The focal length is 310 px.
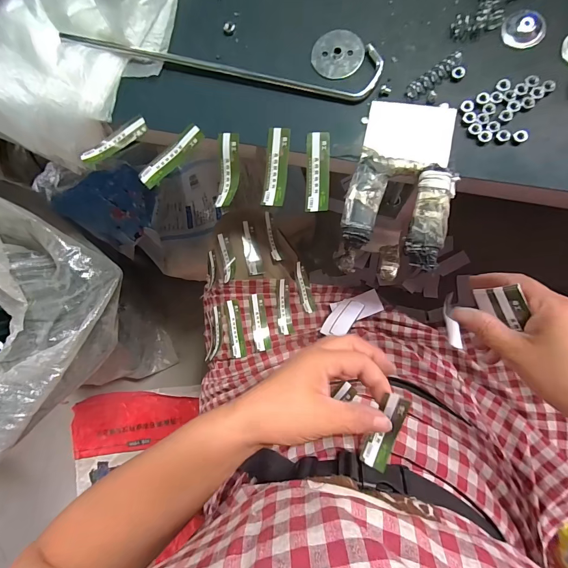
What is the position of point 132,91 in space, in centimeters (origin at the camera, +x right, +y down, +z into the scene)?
(-15.4, -19.5, 31.6)

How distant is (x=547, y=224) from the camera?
0.789 metres

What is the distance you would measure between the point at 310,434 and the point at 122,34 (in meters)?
0.401

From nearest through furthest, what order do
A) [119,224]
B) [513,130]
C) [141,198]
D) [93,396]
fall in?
1. [513,130]
2. [119,224]
3. [141,198]
4. [93,396]

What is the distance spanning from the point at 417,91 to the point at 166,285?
77.7 centimetres

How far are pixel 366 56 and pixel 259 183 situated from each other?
20.47 inches

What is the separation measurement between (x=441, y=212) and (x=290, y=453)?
0.809ft

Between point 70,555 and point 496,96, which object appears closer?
point 70,555

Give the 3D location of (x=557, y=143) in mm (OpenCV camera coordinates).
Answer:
(225, -116, 259)

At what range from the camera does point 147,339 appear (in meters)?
0.820

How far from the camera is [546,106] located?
0.856ft

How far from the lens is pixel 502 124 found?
263 mm

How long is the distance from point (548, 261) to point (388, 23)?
0.782 metres

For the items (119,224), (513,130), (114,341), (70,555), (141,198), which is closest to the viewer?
(70,555)

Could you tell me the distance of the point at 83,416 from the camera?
0.857 metres

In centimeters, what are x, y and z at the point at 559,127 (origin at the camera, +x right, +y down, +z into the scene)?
(22.7, -12.9, 26.0)

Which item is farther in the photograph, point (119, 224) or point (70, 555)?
point (119, 224)

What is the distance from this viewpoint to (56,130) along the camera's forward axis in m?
0.329

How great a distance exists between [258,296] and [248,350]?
2.84 inches

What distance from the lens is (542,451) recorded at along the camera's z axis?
343 mm

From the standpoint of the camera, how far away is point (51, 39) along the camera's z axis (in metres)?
0.320

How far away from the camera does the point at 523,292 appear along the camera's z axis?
0.775ft
